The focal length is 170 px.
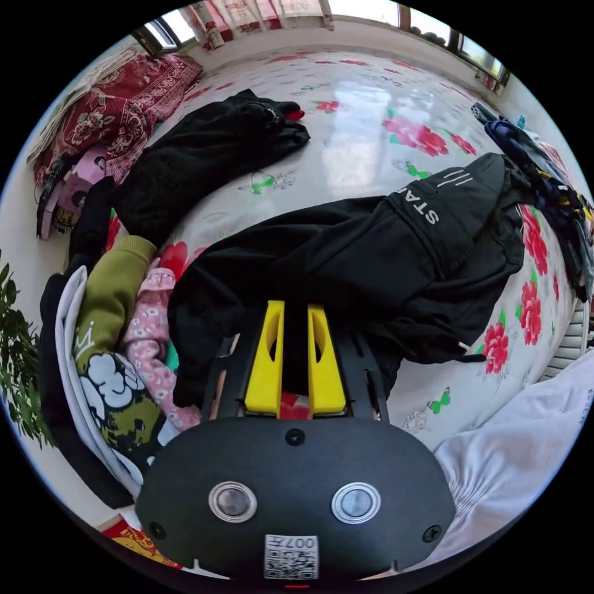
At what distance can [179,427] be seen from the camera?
13.9 cm

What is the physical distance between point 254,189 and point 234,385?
24.2cm

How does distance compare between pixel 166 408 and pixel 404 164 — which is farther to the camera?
pixel 404 164

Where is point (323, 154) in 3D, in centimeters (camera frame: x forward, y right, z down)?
(20.4, 3.5, -22.1)

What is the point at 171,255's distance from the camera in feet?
0.691

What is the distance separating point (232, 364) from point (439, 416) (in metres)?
0.255

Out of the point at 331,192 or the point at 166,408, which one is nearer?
the point at 166,408

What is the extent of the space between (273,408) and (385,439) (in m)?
0.043

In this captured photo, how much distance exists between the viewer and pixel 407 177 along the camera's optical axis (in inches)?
7.35

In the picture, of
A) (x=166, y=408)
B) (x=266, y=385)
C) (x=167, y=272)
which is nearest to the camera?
(x=266, y=385)

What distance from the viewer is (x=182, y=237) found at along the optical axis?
21.2 centimetres

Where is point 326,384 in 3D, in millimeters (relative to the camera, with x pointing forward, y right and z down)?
(69, 11, 35)

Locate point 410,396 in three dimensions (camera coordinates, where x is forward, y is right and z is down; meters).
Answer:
(0.161, 0.129, 0.110)

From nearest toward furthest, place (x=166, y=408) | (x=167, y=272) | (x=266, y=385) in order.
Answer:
(x=266, y=385) → (x=166, y=408) → (x=167, y=272)

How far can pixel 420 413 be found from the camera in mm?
156

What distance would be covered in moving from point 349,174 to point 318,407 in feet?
0.858

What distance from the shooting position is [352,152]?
0.656 ft

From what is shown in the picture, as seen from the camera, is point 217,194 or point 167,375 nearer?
point 167,375

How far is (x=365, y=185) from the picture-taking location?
0.192 metres

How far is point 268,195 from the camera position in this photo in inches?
8.04

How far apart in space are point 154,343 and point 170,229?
0.170 meters

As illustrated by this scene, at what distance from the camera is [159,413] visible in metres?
0.119

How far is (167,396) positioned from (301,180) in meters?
0.308
